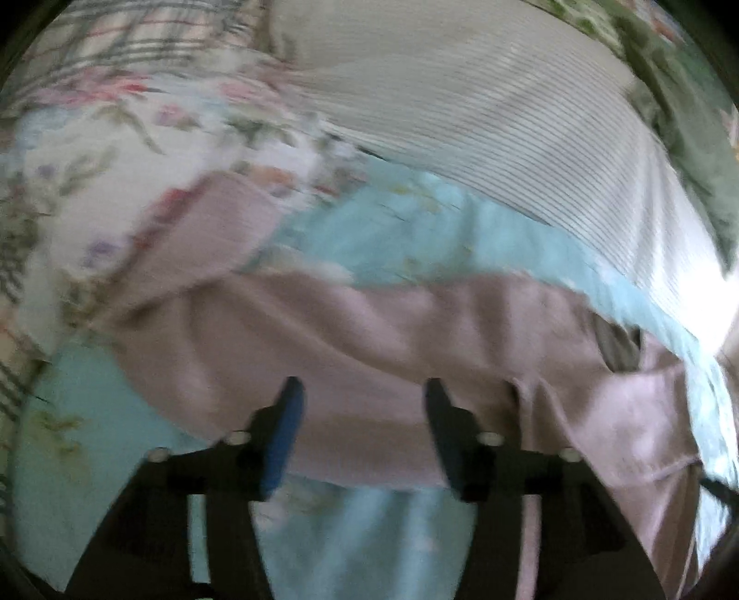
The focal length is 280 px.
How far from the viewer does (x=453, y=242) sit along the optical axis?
309 mm

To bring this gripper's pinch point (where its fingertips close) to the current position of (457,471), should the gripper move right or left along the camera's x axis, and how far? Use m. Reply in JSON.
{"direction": "right", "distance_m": 0.028}

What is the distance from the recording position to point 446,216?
335 millimetres

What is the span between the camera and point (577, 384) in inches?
8.65

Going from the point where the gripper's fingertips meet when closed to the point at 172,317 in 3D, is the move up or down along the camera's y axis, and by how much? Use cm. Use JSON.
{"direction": "up", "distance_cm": 3.0}

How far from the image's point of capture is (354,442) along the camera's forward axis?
0.160 metres

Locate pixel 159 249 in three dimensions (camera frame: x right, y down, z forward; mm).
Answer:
(-168, -50, 186)

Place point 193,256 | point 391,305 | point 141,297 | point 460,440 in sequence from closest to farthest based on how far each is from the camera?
point 460,440
point 141,297
point 193,256
point 391,305

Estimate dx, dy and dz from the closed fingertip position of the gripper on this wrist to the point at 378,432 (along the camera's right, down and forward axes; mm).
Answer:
(9, 41, 36)

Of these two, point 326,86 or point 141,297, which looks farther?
point 326,86

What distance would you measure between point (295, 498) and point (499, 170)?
44.4 centimetres

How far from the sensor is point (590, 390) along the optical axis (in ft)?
0.712

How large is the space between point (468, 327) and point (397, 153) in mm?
281

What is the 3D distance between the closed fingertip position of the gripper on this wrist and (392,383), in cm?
6.5

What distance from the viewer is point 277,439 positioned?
0.079m

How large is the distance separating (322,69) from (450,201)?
277 millimetres

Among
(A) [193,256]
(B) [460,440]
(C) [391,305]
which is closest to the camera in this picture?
(B) [460,440]

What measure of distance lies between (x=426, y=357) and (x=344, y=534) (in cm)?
14.2

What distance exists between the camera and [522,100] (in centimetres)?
26.1

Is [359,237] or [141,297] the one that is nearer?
[141,297]

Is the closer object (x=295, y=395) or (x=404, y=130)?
(x=295, y=395)

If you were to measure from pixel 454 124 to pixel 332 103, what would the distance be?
0.179 m

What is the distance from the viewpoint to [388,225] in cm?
30.3

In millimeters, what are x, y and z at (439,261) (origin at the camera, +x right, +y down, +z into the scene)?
(78, -50, 286)

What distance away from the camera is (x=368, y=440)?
162 mm

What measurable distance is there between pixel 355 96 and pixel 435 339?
0.351 meters

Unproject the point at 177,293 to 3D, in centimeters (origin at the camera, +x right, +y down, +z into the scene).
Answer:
(-14.1, -1.3, 18.2)
